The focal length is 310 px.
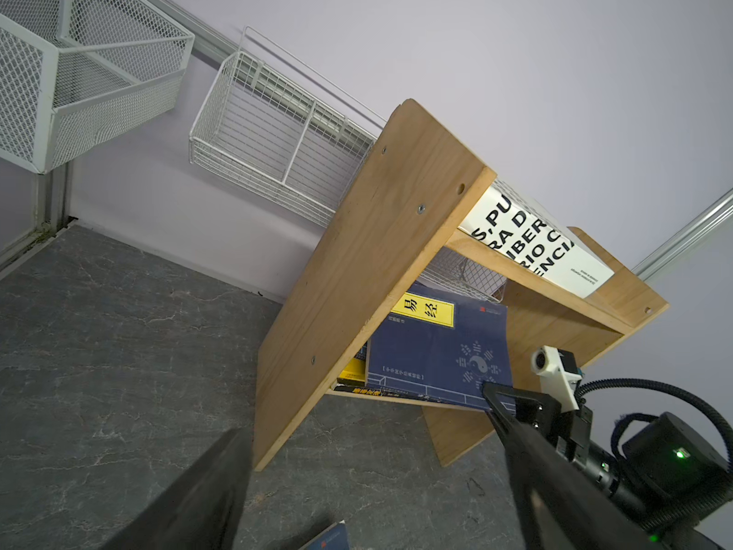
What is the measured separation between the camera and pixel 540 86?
521 millimetres

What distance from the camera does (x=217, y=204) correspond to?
1.995 feet

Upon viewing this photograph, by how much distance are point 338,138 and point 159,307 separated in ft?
1.36

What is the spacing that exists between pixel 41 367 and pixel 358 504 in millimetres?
477

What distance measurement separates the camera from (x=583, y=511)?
0.06 metres

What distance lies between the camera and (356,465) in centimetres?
54.4

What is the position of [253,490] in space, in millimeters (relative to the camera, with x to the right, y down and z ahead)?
(-157, 280, 438)

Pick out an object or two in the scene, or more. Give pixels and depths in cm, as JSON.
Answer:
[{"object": "yellow book", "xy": [352, 370], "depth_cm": 36.3}]

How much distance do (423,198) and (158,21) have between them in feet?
1.49

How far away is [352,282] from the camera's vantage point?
341 millimetres

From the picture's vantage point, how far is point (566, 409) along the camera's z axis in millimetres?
353

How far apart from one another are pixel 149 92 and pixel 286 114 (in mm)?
192

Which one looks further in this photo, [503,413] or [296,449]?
[296,449]

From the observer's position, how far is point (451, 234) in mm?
248

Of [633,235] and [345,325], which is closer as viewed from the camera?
[345,325]

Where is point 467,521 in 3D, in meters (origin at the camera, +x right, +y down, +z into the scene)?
(0.191, 0.435, 0.585)

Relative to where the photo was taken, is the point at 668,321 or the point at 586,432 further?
the point at 668,321

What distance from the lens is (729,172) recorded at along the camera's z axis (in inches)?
25.55
